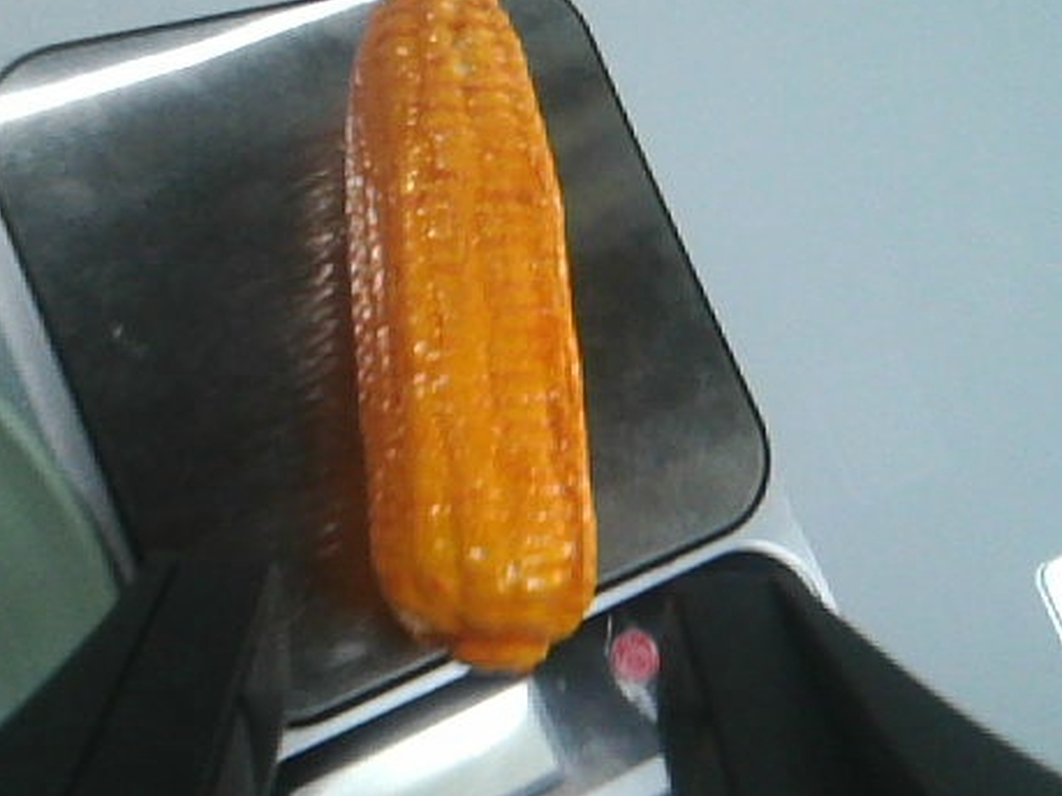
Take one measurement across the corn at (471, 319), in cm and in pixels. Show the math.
Real span ≈ 4.0 cm
Opposite edges: (355, 329), (569, 311)
Apparent span = sqrt((569 - 355)^2 + (329 - 311)^2) = 215 px
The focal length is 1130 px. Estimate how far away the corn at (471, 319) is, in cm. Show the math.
Distance from the camera = focal length * real span / apparent span = 1130 * 4.0 / 215 = 21.0 cm
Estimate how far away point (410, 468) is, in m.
0.191
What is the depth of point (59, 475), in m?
0.210
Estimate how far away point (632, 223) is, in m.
0.259
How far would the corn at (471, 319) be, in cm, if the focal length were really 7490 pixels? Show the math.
Distance from the camera = focal length * real span / apparent span = 7490 * 4.0 / 215 = 139.3 cm
